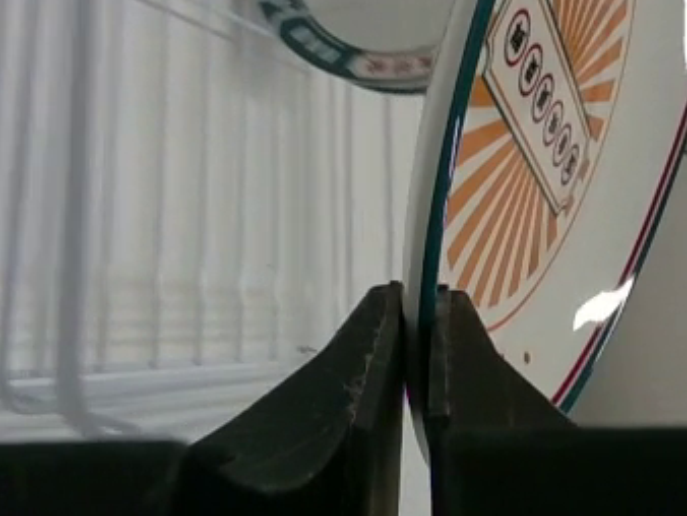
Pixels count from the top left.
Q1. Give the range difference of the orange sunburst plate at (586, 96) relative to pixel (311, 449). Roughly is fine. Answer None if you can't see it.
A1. ~14 centimetres

